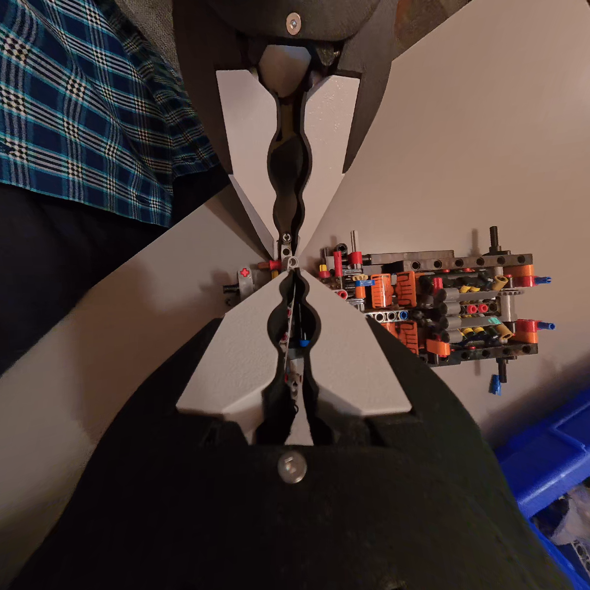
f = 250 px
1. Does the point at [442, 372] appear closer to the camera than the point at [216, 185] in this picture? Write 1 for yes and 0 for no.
1
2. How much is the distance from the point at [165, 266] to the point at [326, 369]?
14.8 cm.
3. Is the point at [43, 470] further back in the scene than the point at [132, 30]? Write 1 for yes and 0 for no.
0
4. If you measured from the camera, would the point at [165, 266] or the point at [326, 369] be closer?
The point at [326, 369].
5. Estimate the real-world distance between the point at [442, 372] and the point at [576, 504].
10.0 cm.
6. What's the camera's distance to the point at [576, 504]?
15.6 cm.
